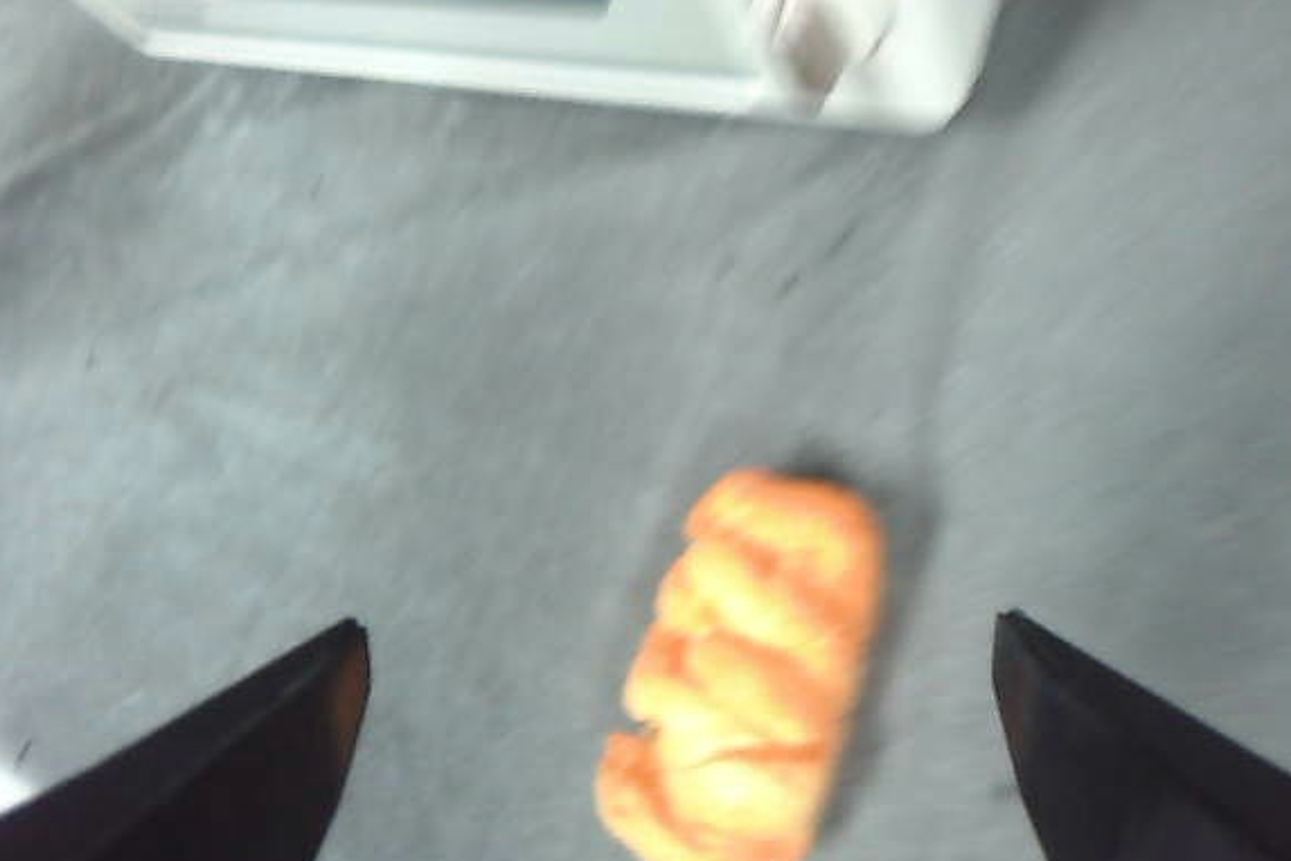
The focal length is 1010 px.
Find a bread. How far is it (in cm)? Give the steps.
Position in the image: (746, 677)
Opposite edges: (638, 645), (855, 712)
Span in pixels = √((855 - 638)² + (712 - 645)²) = 227 px
True span ≈ 5.9 cm
Depth = focal length · true span / span in pixels = 1010 · 5.9 / 227 = 26.3 cm
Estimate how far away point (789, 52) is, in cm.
26.7
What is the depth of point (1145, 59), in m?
0.317
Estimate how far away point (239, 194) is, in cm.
43.5
